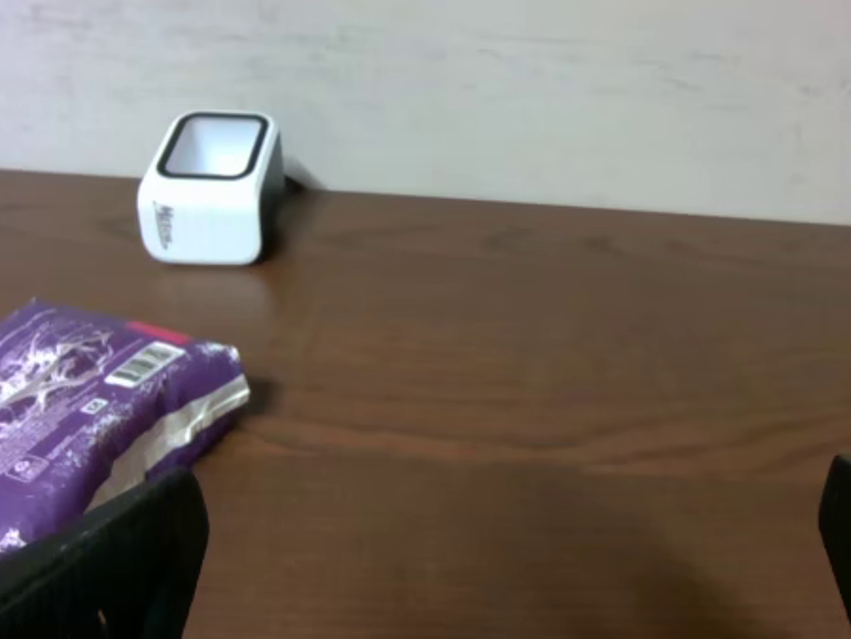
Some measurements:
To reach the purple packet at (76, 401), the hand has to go left.
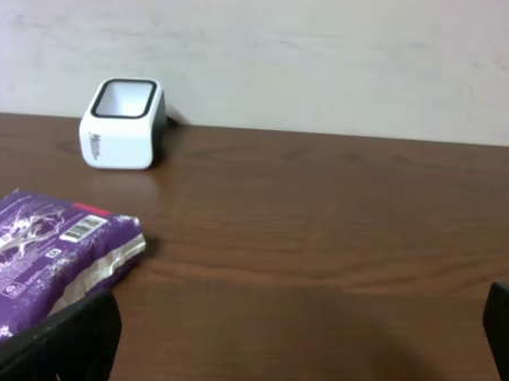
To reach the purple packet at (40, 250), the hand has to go left.
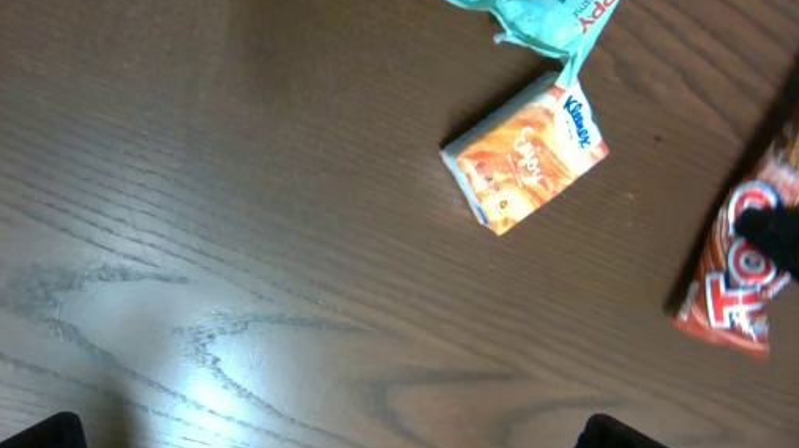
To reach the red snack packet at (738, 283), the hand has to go right.
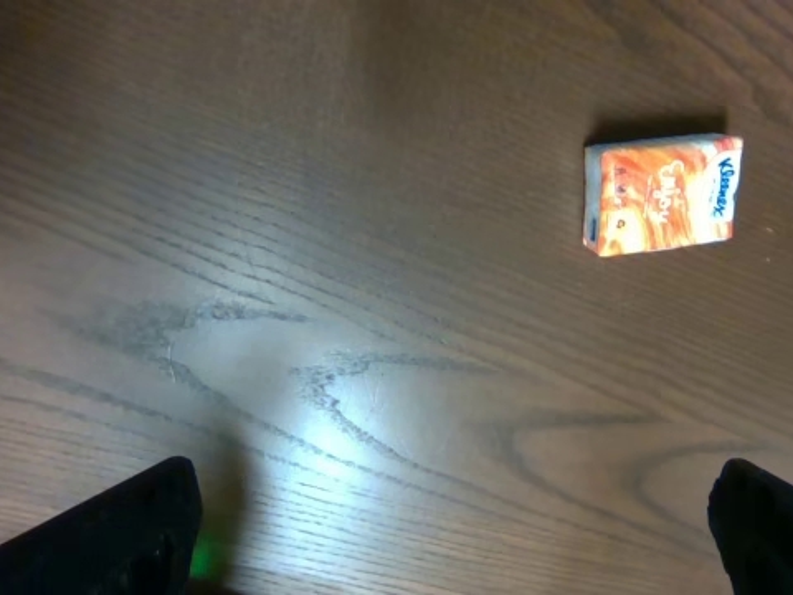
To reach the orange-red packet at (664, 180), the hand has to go right.
